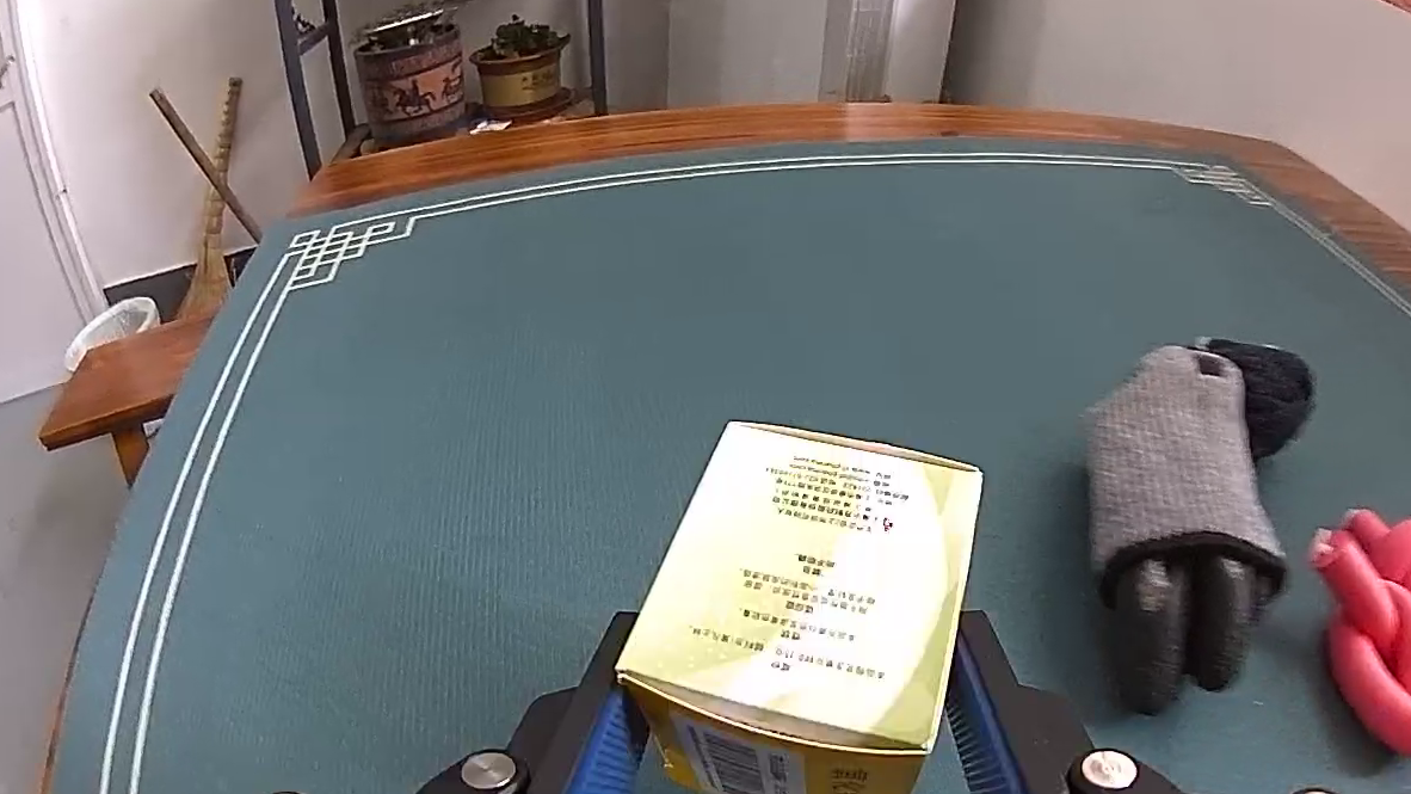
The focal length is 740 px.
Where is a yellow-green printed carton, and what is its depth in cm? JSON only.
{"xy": [792, 645], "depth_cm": 9.5}
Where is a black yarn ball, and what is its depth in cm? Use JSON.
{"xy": [1276, 376], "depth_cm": 22.3}
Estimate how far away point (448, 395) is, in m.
0.26
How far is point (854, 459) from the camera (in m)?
0.12
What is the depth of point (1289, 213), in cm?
48.0
